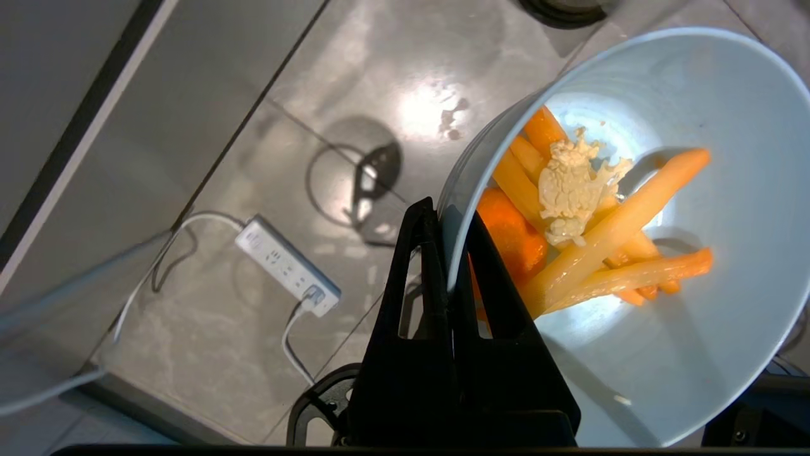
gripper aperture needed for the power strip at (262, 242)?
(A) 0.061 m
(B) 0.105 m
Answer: A
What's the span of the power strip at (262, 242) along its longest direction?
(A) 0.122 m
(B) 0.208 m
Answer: B
